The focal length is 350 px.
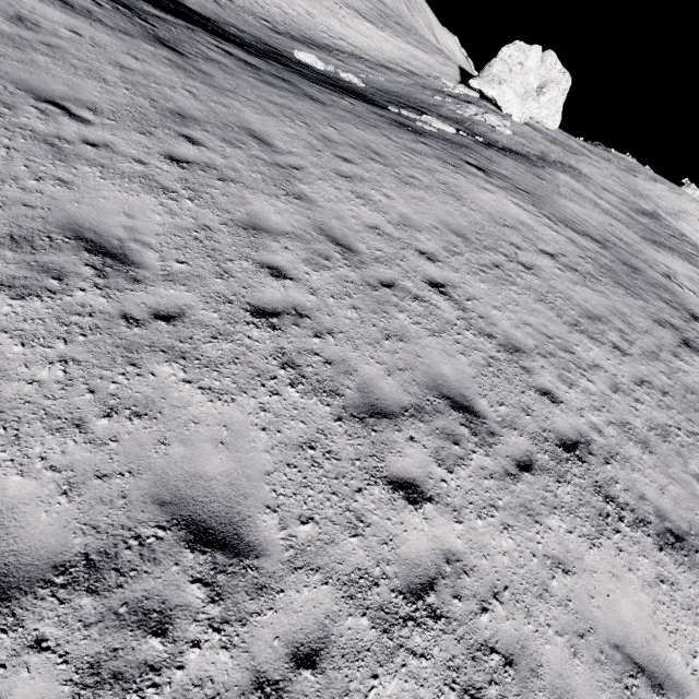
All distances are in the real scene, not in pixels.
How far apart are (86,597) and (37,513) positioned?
0.84 metres

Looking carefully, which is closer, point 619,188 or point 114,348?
point 114,348

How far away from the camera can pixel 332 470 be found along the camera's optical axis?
4.32m

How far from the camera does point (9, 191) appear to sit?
488 centimetres

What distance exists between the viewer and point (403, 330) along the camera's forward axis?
257 inches

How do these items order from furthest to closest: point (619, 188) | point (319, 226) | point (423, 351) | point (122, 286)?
point (619, 188), point (319, 226), point (423, 351), point (122, 286)

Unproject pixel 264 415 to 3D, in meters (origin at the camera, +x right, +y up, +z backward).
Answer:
(-1.06, -0.83, -4.39)

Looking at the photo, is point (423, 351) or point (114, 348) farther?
point (423, 351)

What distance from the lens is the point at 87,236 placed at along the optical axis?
16.3ft

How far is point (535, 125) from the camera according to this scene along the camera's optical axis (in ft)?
144

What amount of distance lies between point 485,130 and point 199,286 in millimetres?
27494

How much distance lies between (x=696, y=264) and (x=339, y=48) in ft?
107

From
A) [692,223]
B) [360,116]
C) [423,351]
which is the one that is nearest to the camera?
[423,351]

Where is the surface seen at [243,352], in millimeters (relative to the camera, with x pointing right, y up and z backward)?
(-1470, -38, -4824)

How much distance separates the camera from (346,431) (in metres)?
4.72

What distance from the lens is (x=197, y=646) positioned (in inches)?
115

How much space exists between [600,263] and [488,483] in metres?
12.1

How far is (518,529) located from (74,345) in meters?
6.15

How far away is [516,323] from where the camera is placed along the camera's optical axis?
8.18 metres

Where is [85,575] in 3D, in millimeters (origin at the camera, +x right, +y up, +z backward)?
(-2193, -1875, -2906)

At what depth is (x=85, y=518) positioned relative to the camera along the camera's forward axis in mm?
3121

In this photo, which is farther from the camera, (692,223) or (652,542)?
(692,223)

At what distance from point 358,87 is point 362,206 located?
16.7m
